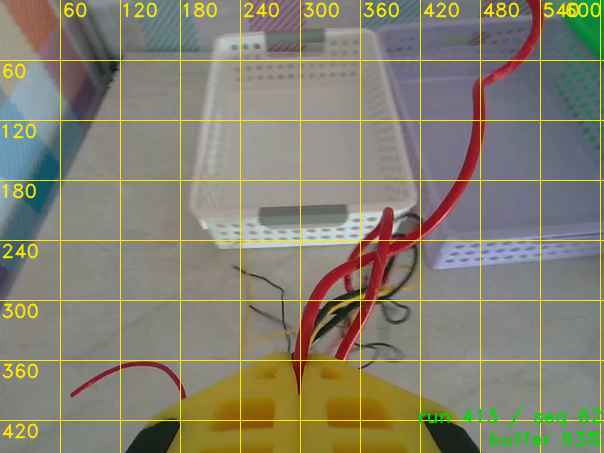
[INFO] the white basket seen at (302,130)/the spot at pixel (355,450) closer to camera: spot at pixel (355,450)
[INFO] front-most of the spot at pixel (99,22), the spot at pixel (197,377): spot at pixel (197,377)
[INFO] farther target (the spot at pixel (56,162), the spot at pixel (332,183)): spot at pixel (56,162)
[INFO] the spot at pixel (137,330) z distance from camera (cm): 37
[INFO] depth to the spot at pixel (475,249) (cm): 36
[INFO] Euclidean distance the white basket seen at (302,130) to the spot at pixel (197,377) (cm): 33
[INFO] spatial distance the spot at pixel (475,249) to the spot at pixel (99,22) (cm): 64
